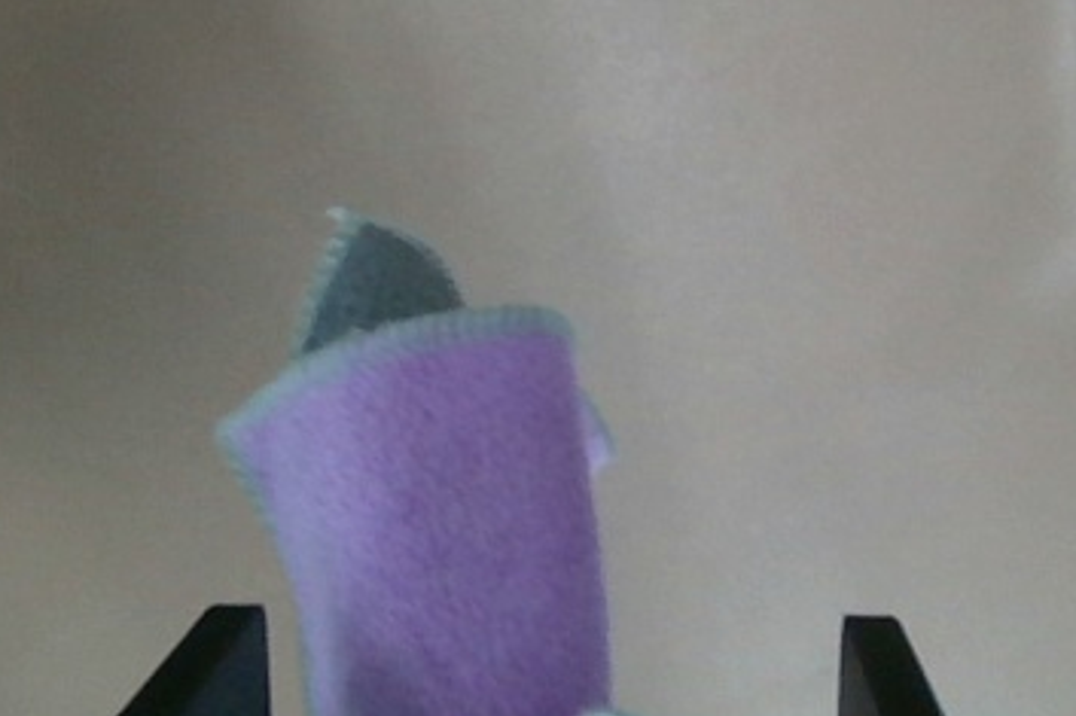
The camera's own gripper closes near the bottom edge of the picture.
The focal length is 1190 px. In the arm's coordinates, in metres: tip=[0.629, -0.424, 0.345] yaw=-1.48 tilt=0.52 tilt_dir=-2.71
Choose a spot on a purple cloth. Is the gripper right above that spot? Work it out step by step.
Purple cloth: at (413, 464)
Going straight down, the gripper lands at: (513, 468)
Gap right in the picture ≈ -0.016 m
Gap up in the picture ≈ 0.001 m
Picture right, in the arm's axes = (cos(yaw), sin(yaw)) = (cos(-1.48), sin(-1.48)) = (0.091, -0.996)
Picture up, in the arm's axes = (-sin(yaw), cos(yaw)) = (0.996, 0.091)
Move = gap right × picture right + gap up × picture up = -0.016 × (0.091, -0.996) + 0.001 × (0.996, 0.091) = (0.000, 0.016) m
Target = tip + move = (0.629, -0.424) + (0.000, 0.016) = (0.629, -0.408) m
Distance to move = √(0.000² + 0.016²) = 0.016 m
Lined up (within 0.02 m)? 0.016 < 0.02, so yes
